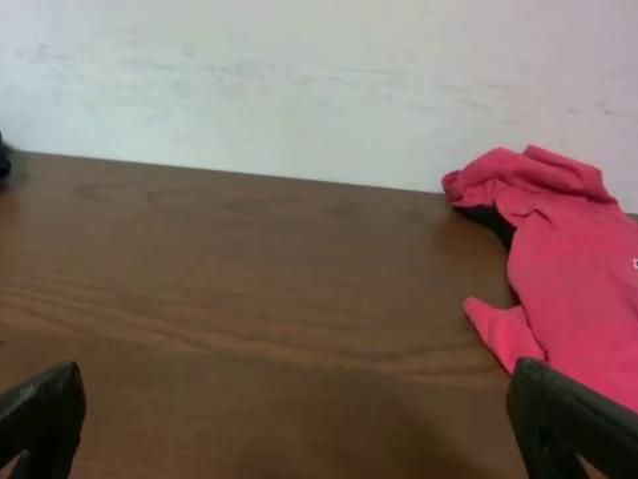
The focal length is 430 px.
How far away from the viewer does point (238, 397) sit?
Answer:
Approximately 291mm.
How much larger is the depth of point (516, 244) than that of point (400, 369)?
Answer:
Approximately 133mm.
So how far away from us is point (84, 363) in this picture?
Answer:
Approximately 299mm.
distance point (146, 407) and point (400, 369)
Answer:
Approximately 182mm.
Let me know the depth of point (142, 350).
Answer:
Approximately 316mm.
